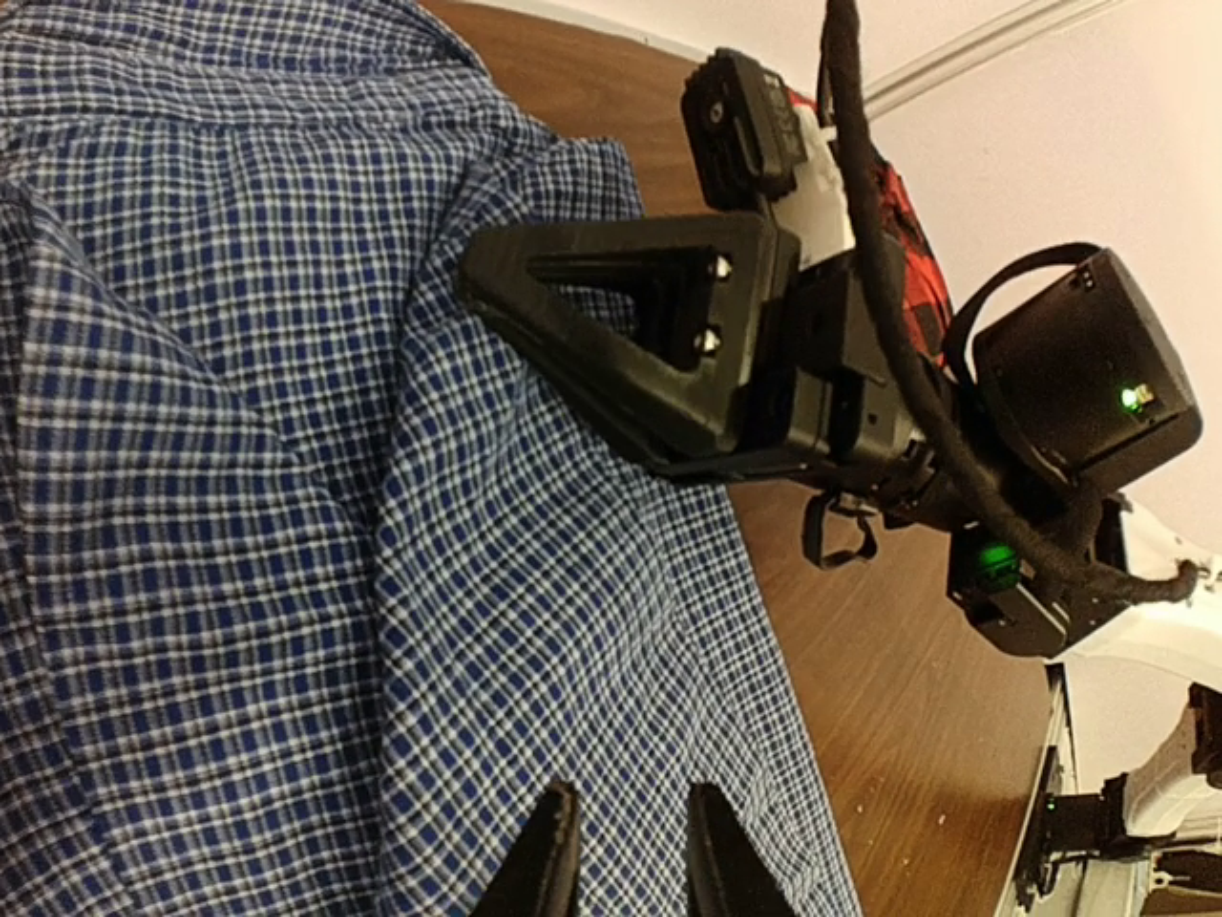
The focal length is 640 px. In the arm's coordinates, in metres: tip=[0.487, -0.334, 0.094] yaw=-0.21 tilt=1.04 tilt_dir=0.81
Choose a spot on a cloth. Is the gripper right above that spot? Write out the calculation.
Cloth: at (337, 593)
Going straight down, the gripper lands at: (464, 781)
Offset right in the image: about -0.034 m
Offset up in the image: about 0.040 m
Image right, in the arm's axes = (cos(yaw), sin(yaw)) = (cos(-0.21), sin(-0.21)) = (0.978, -0.208)
Image up, in the arm's axes = (-sin(yaw), cos(yaw)) = (0.208, 0.978)
Move = offset right * image right + offset up * image up = -0.034 * (0.978, -0.208) + 0.040 * (0.208, 0.978) = (-0.025, 0.046) m
Target = tip + move = (0.487, -0.334) + (-0.025, 0.046) = (0.462, -0.288) m
Distance to move = sqrt((-0.025)^2 + 0.046^2) = 0.052 m
Lined up (within 0.02 m)? 0.052 >= 0.02, so no
